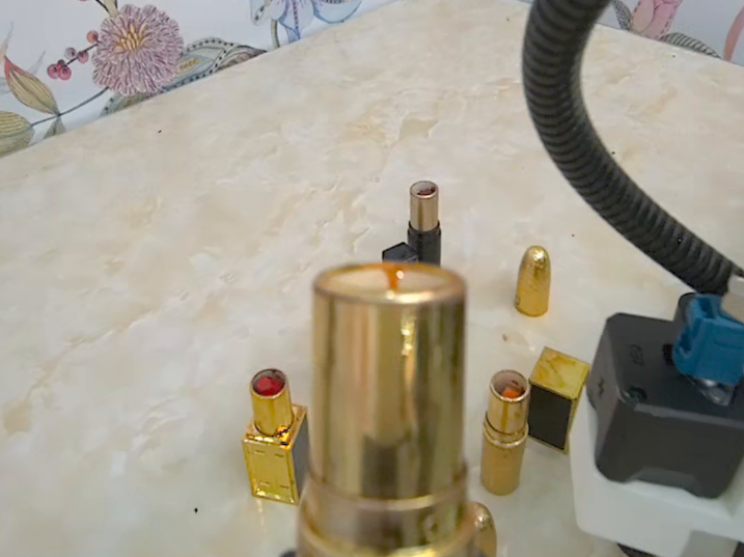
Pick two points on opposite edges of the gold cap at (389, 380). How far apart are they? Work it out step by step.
Actual size: about 1.6 cm
Edge pixels: (313, 380), (461, 381)
Size in pixels = sqrt((461 - 313)^2 + (381 - 380)^2) = 148 px
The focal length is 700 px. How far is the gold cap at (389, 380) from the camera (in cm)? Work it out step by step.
Distance = focal length * actual size / size in pixels = 700 * 1.6 / 148 = 7.6 cm
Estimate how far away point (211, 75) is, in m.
0.730
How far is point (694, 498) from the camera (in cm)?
15.4
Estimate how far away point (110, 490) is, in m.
0.327
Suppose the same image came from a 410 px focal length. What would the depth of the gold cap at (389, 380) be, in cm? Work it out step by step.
Distance = focal length * actual size / size in pixels = 410 * 1.6 / 148 = 4.4 cm
